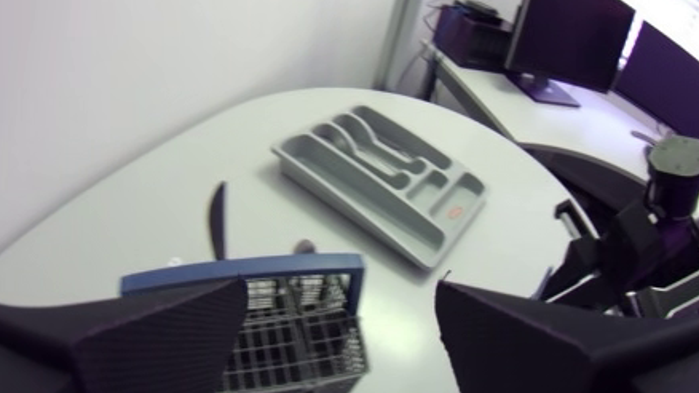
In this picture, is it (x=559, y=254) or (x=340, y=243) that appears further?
(x=559, y=254)

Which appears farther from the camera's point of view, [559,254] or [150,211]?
[559,254]

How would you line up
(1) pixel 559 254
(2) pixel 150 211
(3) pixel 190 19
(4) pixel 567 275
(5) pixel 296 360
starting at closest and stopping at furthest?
(4) pixel 567 275 < (5) pixel 296 360 < (2) pixel 150 211 < (3) pixel 190 19 < (1) pixel 559 254

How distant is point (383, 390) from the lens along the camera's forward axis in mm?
415

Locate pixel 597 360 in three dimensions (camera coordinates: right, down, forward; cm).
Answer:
(3.4, 2.2, 3.7)

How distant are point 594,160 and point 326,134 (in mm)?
941

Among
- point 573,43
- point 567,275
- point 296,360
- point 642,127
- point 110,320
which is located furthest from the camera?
point 642,127

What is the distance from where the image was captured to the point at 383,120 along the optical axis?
2.641 ft

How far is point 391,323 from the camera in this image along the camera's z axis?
1.609 feet

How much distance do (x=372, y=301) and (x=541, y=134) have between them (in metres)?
0.86

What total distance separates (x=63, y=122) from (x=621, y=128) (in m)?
1.99

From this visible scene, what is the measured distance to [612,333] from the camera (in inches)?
1.72

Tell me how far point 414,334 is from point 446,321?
0.42 meters

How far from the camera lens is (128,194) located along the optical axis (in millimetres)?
568

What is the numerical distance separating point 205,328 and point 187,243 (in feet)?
1.63

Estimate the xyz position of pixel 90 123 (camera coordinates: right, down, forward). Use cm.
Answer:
(-46.5, -13.0, 51.8)

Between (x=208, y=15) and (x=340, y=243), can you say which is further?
(x=208, y=15)

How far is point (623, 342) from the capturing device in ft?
0.13

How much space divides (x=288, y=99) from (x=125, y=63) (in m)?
0.44

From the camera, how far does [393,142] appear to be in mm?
809

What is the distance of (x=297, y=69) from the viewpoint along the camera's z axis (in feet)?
3.32

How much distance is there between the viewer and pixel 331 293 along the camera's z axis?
37.9 cm

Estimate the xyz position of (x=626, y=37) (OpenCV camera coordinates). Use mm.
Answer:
(1213, -695, 1126)
